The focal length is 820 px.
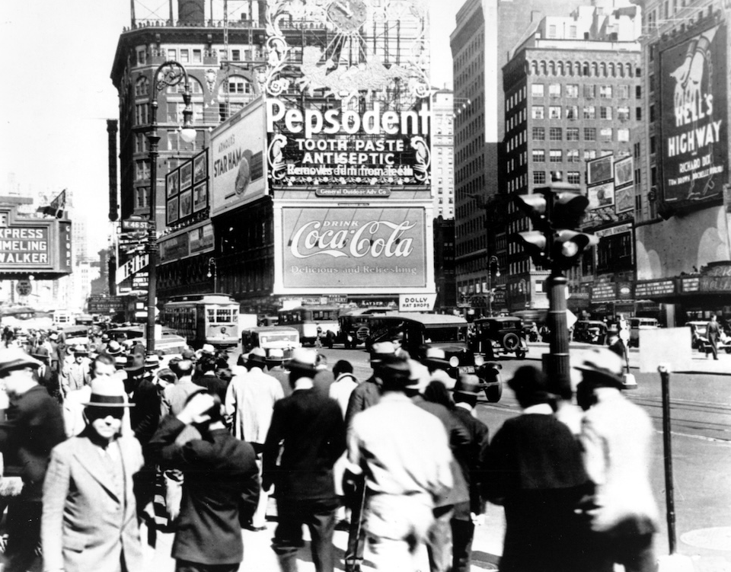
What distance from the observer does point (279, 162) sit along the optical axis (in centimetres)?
5020

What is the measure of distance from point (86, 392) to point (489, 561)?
13.9ft

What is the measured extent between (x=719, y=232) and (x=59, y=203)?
43.8 meters

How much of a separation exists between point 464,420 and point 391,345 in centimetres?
162

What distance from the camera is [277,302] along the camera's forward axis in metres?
51.4

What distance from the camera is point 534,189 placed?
7338 millimetres

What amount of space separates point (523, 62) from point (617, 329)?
56.7 metres

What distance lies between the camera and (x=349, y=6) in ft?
176

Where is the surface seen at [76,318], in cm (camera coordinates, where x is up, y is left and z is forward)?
(-315, 2785, 7899)

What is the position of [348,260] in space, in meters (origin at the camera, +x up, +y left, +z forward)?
(1.40, 0.93, 44.28)

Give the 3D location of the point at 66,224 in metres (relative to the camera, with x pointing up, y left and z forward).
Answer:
(1.67, 8.11, 22.25)

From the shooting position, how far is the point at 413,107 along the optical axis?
2112 inches

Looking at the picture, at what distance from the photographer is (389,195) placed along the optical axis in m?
44.3

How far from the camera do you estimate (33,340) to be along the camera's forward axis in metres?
23.7

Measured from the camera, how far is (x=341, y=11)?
177 ft

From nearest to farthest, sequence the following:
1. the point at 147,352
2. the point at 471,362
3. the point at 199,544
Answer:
the point at 199,544
the point at 147,352
the point at 471,362

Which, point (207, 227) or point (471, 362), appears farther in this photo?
point (207, 227)

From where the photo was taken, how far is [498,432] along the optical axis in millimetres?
5393

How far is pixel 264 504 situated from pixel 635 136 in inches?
2582

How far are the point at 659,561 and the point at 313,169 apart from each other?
43210 mm

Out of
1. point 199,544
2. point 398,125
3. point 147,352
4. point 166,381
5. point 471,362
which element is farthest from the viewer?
point 398,125

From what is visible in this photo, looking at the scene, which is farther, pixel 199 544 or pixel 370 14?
pixel 370 14

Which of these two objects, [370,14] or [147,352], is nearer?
[147,352]
